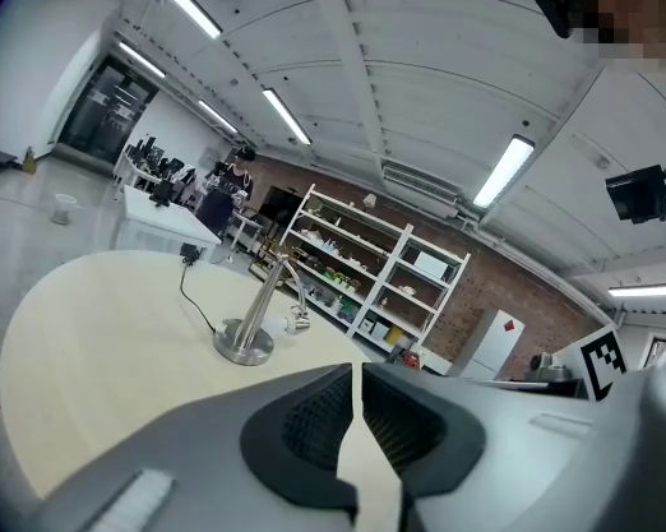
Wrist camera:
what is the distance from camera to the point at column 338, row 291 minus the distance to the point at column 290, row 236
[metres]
-0.62m
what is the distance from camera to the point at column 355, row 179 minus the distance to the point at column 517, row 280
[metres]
1.39m
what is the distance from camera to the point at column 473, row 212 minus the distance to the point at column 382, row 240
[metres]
-0.86m
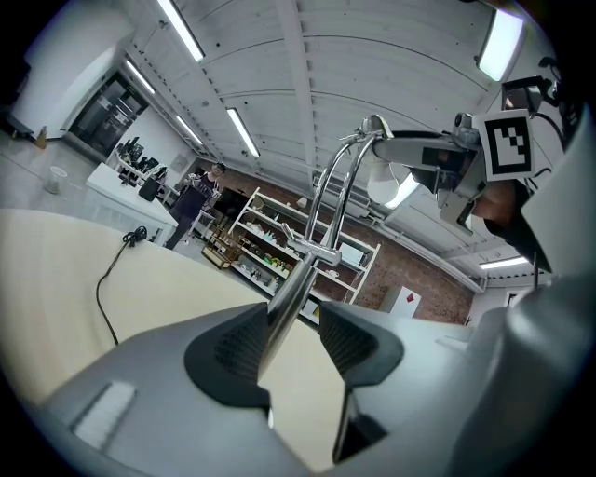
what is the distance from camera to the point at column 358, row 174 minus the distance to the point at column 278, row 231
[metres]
-1.11m
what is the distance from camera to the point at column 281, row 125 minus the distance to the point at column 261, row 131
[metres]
-0.44m
